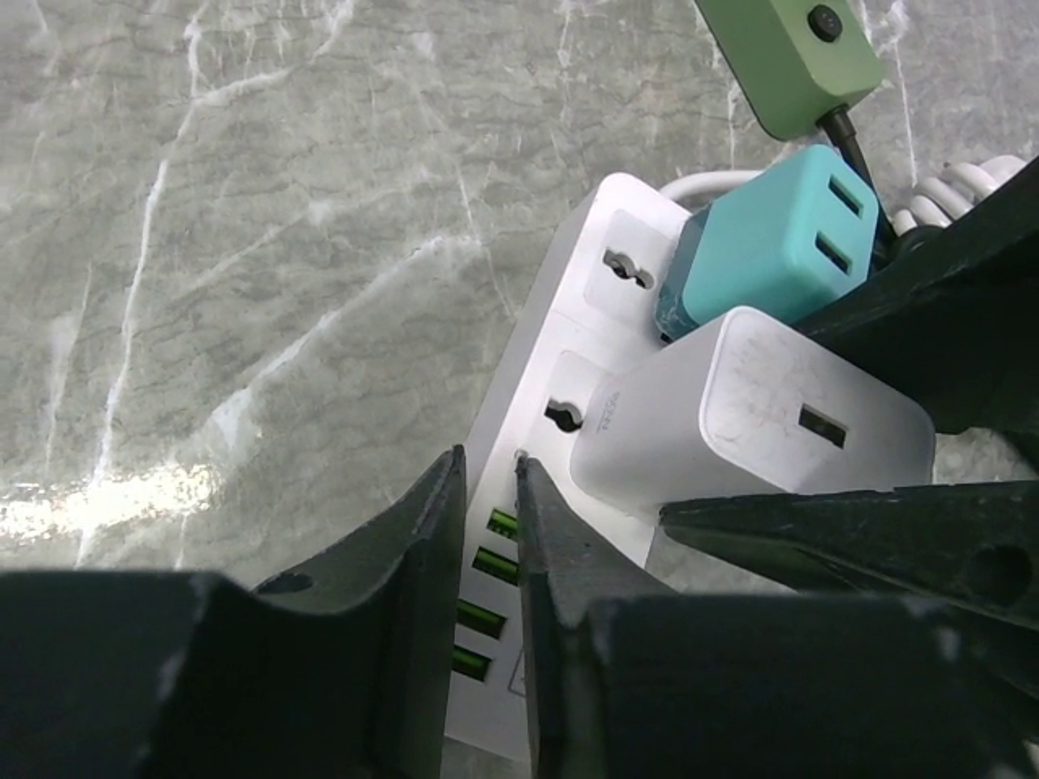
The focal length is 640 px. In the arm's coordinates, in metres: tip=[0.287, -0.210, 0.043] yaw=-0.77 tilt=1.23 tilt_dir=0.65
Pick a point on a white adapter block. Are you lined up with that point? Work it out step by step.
White adapter block: at (744, 409)
Going straight down, the gripper lands at: (485, 472)
Error right in the image ~ 0.028 m
Error up in the image ~ 0.004 m
Image right, in the arm's axes = (cos(yaw), sin(yaw)) = (cos(-0.77), sin(-0.77)) = (0.718, -0.696)
Image up, in the arm's axes = (-sin(yaw), cos(yaw)) = (0.696, 0.718)
Move = error right * image right + error up * image up = 0.028 * (0.718, -0.696) + 0.004 * (0.696, 0.718) = (0.023, -0.017) m
Target = tip + move = (0.287, -0.210) + (0.023, -0.017) = (0.310, -0.227) m
Distance to move = sqrt(0.023**2 + (-0.017)**2) = 0.029 m
Lined up (within 0.02 m)? 0.029 >= 0.02, so no
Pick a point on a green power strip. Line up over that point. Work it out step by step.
Green power strip: at (802, 57)
Going straight down, the gripper lands at: (485, 472)
Error right in the image ~ 0.123 m
Error up in the image ~ 0.172 m
Image right, in the arm's axes = (cos(yaw), sin(yaw)) = (cos(-0.77), sin(-0.77)) = (0.718, -0.696)
Image up, in the arm's axes = (-sin(yaw), cos(yaw)) = (0.696, 0.718)
Move = error right * image right + error up * image up = 0.123 * (0.718, -0.696) + 0.172 * (0.696, 0.718) = (0.208, 0.038) m
Target = tip + move = (0.287, -0.210) + (0.208, 0.038) = (0.495, -0.172) m
Distance to move = sqrt(0.208**2 + 0.038**2) = 0.211 m
Lined up to begin with (within 0.02 m)? 0.211 >= 0.02, so no
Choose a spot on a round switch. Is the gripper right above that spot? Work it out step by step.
Round switch: at (832, 25)
Going straight down, the gripper lands at: (485, 472)
Error right in the image ~ 0.136 m
Error up in the image ~ 0.190 m
Image right, in the arm's axes = (cos(yaw), sin(yaw)) = (cos(-0.77), sin(-0.77)) = (0.718, -0.696)
Image up, in the arm's axes = (-sin(yaw), cos(yaw)) = (0.696, 0.718)
Move = error right * image right + error up * image up = 0.136 * (0.718, -0.696) + 0.190 * (0.696, 0.718) = (0.230, 0.042) m
Target = tip + move = (0.287, -0.210) + (0.230, 0.042) = (0.517, -0.168) m
Distance to move = sqrt(0.230**2 + 0.042**2) = 0.234 m
Lined up (within 0.02 m)? 0.234 >= 0.02, so no
